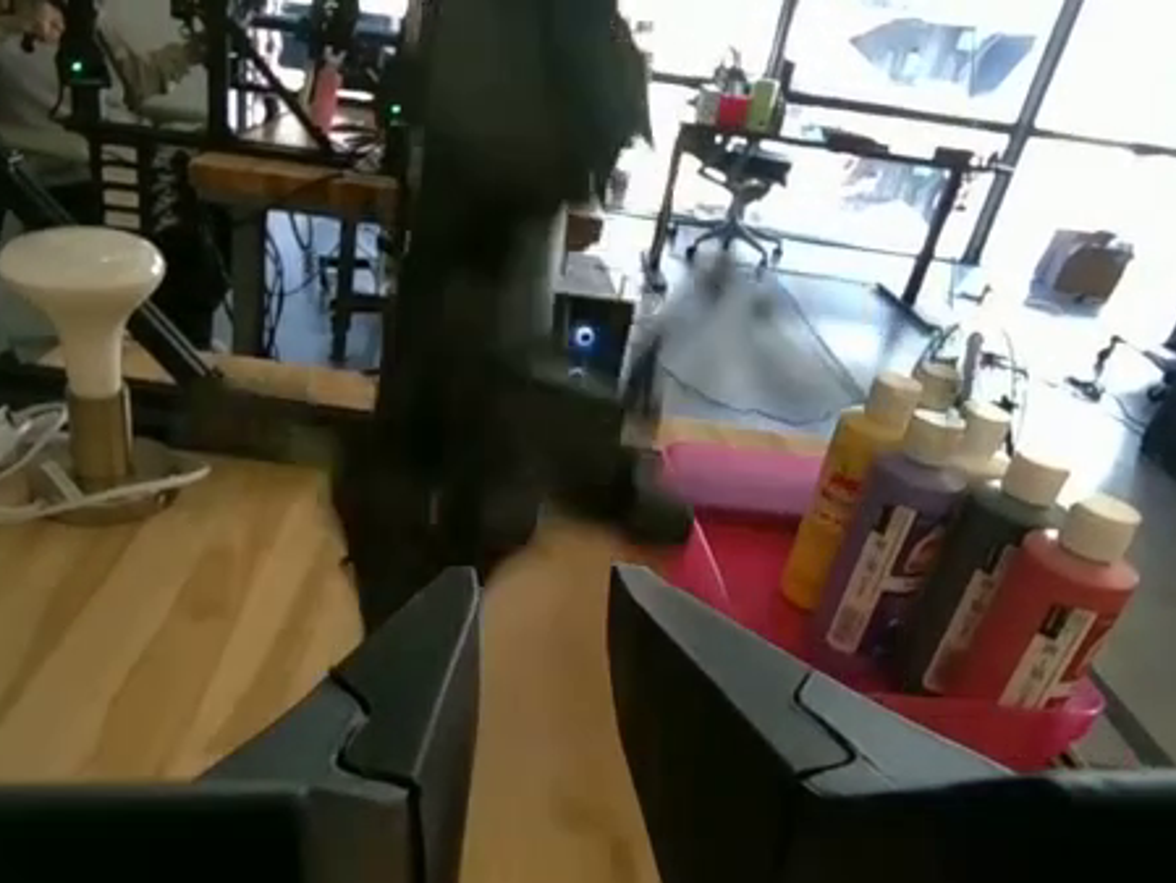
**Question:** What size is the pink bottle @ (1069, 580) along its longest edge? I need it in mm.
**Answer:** About 112 mm

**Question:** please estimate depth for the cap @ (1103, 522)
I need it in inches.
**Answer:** About 15.2 in

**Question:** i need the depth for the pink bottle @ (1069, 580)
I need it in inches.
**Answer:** About 15.4 in

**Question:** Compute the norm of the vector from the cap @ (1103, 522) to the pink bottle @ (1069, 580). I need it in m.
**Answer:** About 0.030 m

